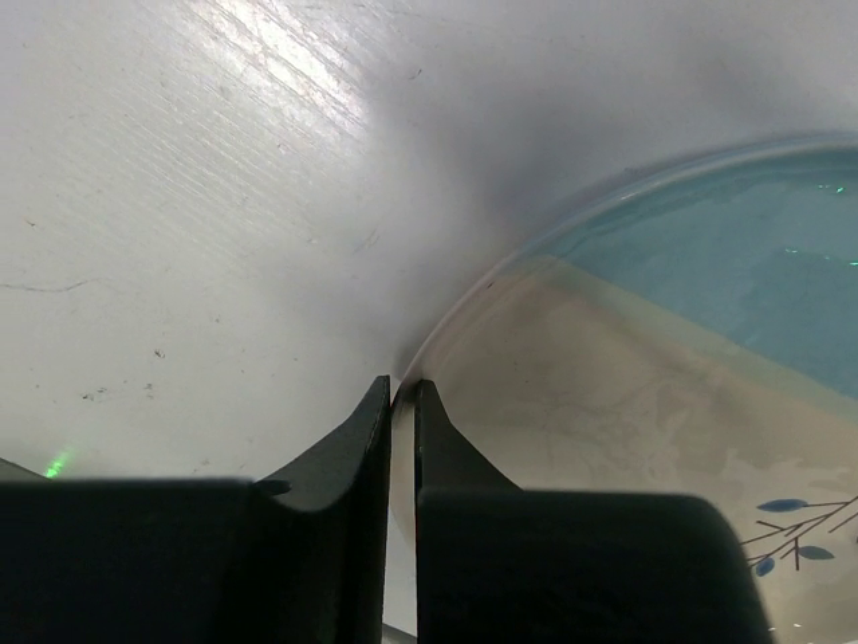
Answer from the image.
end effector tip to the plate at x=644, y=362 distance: 67 millimeters
